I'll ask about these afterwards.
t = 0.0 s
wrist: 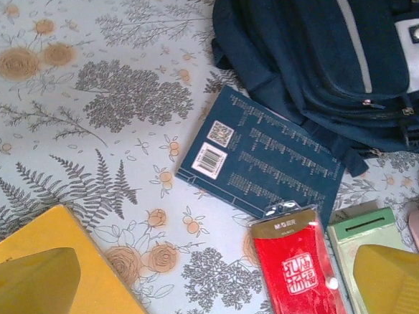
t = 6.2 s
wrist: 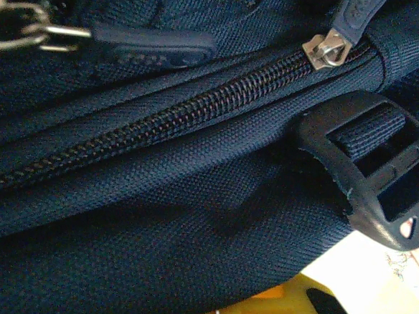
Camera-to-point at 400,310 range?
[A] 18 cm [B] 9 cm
A
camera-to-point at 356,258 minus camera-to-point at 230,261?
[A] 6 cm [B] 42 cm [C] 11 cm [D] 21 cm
C
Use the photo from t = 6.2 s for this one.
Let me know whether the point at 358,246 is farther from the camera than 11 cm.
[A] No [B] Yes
B
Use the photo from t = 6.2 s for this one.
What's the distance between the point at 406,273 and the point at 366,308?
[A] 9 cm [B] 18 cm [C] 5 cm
C
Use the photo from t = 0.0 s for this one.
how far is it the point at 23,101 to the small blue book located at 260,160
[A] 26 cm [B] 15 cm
A
